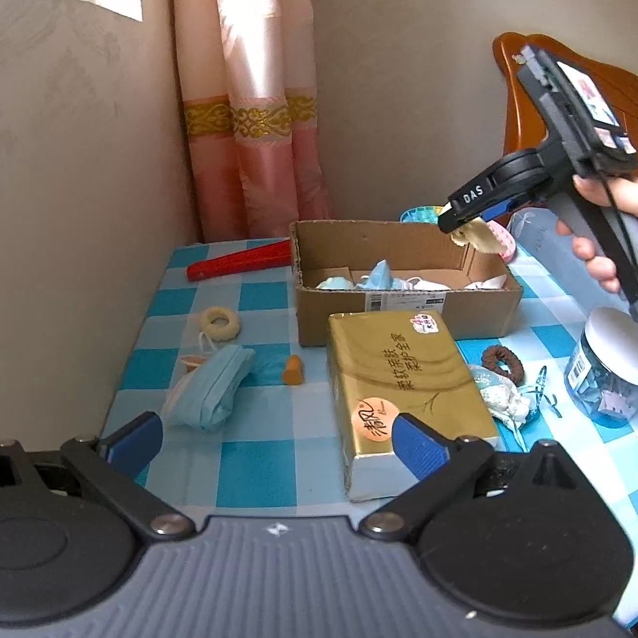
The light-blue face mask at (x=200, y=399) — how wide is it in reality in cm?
4.4
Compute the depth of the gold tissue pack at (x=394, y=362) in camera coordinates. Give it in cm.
24.0
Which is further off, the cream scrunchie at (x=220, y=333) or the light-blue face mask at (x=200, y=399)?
cream scrunchie
